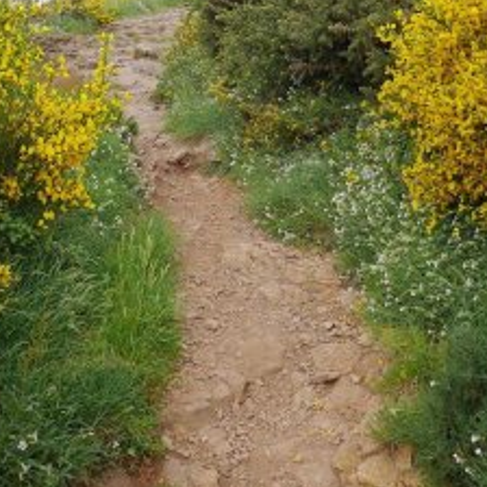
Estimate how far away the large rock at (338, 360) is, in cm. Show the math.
Opposite edges: (310, 356), (359, 356)
True size ≈ 29.3 cm
Size in pixels = 359 - 310 = 49 px
Focal length ≈ 870 px
Distance = focal length × true size / size in pixels = 870 × 29.3 / 49 = 520.2 cm
